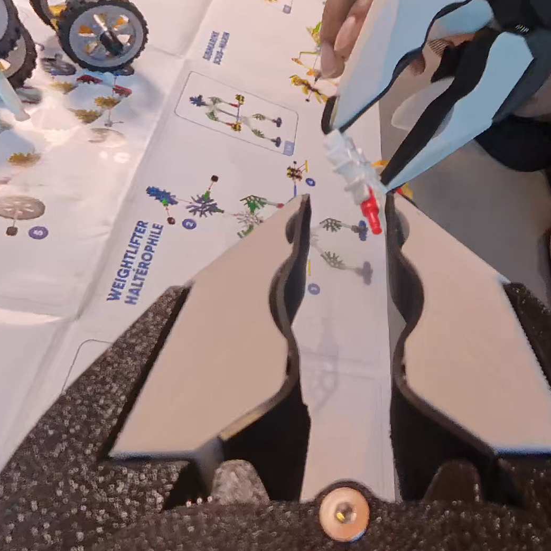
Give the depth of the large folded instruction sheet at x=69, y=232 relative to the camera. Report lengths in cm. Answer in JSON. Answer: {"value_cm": 21.0}
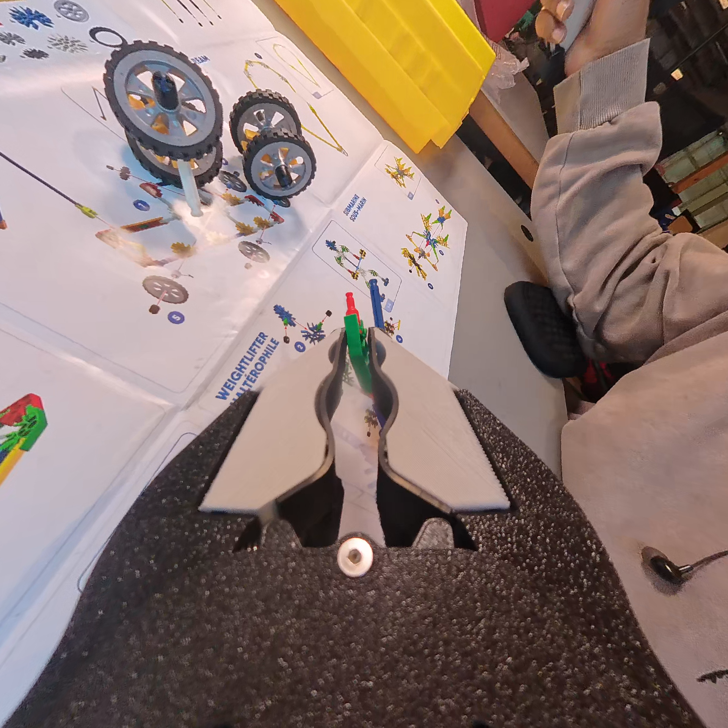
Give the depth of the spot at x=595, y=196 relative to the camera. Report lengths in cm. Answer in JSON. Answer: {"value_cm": 36.7}
